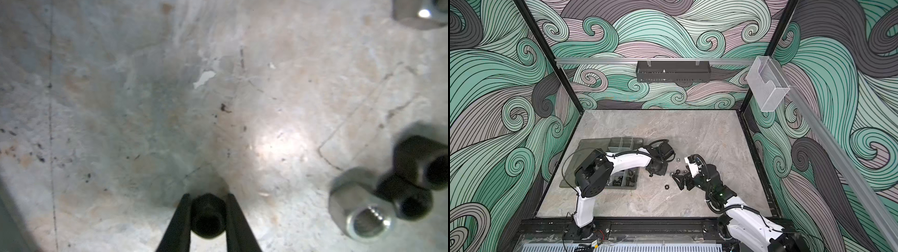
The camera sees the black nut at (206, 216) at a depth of 86 millimeters.
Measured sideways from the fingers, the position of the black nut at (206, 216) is 1 millimeter to the right.
